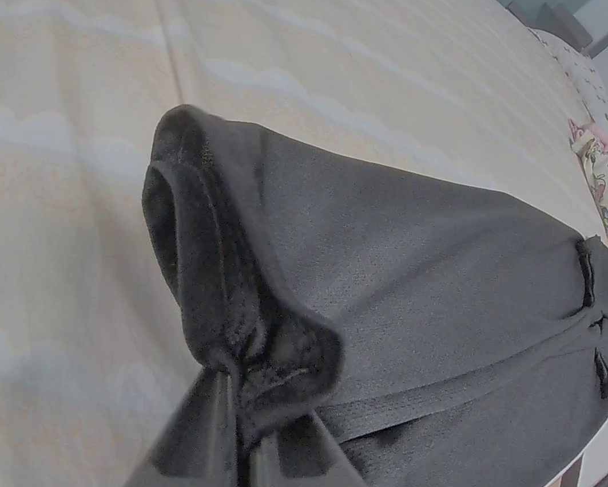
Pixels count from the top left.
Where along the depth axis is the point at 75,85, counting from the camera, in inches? 3.5 in
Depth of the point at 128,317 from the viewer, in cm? 8.0 cm
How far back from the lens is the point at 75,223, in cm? 7.8 cm
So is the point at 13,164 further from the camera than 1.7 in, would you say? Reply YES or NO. YES
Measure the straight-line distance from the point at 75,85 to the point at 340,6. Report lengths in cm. 21.3 cm
